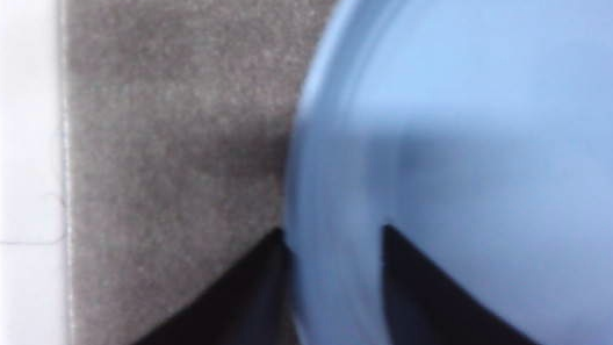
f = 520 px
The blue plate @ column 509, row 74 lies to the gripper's right.
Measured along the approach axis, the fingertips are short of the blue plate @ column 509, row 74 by 2.6 cm.
